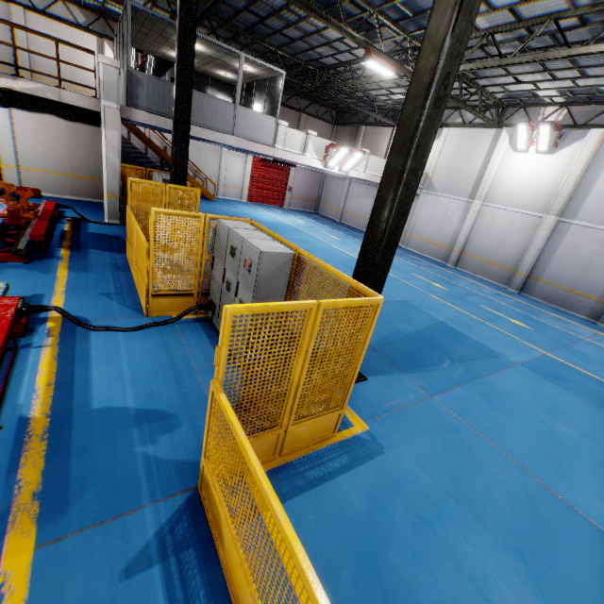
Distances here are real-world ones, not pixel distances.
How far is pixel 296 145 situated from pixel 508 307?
1246 centimetres

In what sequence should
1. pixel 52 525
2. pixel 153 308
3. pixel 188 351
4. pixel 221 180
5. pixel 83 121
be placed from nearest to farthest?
pixel 52 525
pixel 188 351
pixel 153 308
pixel 83 121
pixel 221 180

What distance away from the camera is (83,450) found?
346 centimetres

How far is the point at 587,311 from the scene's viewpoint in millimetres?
14227

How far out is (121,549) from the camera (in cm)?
272

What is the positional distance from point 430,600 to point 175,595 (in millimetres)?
2351

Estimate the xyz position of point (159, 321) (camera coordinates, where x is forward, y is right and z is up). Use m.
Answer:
(6.11, -2.88, -0.39)

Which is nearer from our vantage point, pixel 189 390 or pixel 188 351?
pixel 189 390

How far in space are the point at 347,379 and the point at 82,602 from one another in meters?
3.16

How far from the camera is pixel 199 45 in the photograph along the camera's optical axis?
12.2 m

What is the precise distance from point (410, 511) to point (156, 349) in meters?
4.60

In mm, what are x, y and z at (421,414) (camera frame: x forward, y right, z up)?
(5352, 2116, -1998)

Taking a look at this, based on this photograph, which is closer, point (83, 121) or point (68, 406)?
point (68, 406)

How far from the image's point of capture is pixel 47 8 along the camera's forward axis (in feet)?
53.7

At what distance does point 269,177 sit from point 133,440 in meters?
26.8

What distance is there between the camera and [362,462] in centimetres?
415

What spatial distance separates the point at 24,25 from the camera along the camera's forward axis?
53.0ft

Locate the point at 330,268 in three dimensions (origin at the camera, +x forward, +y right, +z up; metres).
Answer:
(4.40, 0.42, 0.49)

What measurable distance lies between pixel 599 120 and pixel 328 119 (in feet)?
64.7

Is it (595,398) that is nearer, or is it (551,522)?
(551,522)

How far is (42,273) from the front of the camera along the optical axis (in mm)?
7047

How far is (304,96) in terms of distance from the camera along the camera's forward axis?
25125 mm

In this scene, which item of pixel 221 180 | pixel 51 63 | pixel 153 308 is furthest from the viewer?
pixel 221 180
